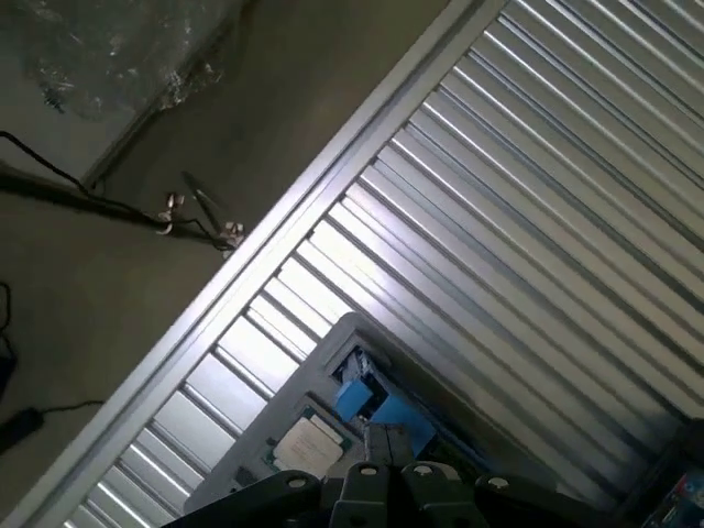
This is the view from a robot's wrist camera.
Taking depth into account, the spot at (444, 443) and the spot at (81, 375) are 49.9 inches apart.
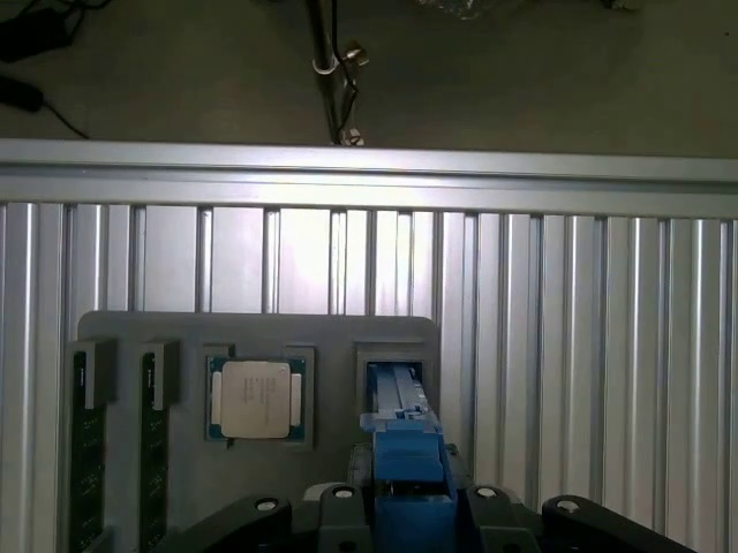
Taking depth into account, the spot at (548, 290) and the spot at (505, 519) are 8.2 inches apart.
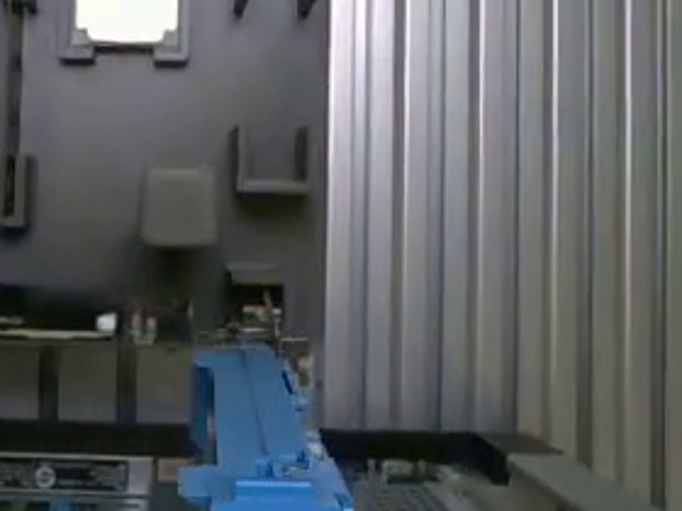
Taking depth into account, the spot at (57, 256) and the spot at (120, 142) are 2.6 inches apart.
